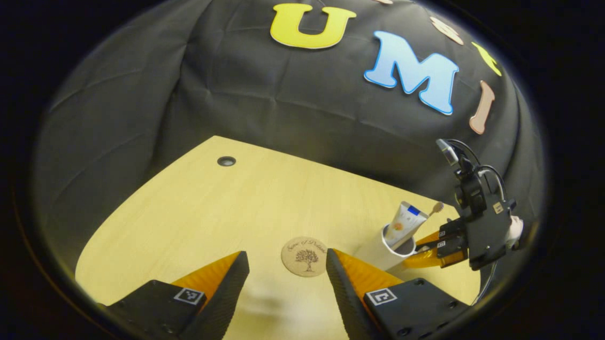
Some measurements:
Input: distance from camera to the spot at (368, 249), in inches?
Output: 11.4 in.
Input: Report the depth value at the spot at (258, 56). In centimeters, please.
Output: 62.7 cm.
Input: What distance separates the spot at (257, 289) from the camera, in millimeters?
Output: 226 mm.
